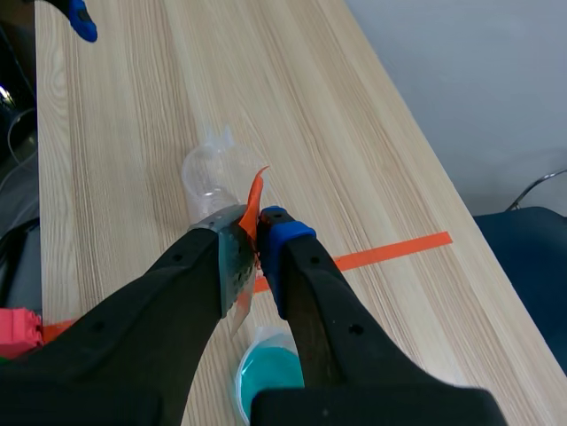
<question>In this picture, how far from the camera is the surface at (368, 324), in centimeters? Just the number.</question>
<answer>6.8</answer>
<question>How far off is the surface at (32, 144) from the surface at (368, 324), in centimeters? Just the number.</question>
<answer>141.5</answer>
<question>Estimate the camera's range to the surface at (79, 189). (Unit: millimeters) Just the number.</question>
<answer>426</answer>
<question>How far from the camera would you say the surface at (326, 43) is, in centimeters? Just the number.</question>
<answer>68.3</answer>
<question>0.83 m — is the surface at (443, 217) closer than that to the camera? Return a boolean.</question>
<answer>True</answer>
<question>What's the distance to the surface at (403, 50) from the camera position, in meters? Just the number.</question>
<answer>0.898</answer>
